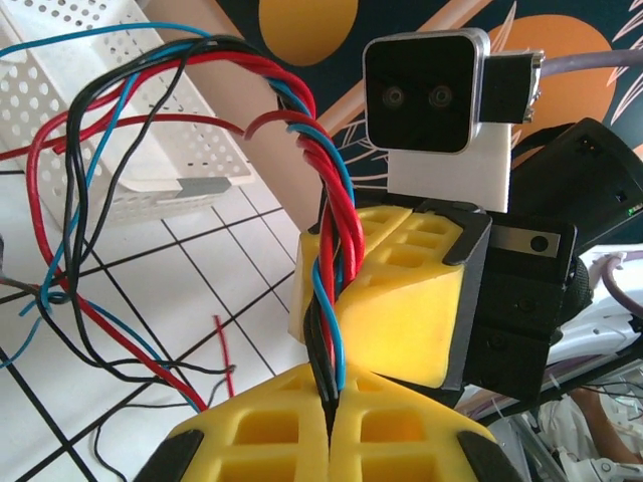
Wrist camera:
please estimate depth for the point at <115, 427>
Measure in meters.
0.264 m.
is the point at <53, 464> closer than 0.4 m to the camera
Yes.
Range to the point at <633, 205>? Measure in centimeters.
18.7 cm.
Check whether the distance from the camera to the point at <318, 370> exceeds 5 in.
No.
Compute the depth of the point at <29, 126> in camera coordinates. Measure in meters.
0.304 m.
